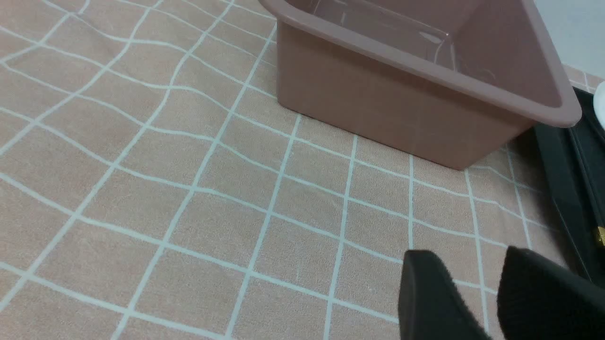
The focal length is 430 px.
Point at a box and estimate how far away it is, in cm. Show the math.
Pixel: (378, 108)
Edge pixels: (276, 85), (570, 85)
Span in the image = 570 - 276 = 294 px
Physical span: about 21.1 cm
Depth = focal length * physical span / span in the image = 430 * 21.1 / 294 = 30.9 cm
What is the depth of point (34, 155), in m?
0.240
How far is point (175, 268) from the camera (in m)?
0.222
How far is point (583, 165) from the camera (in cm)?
40.0
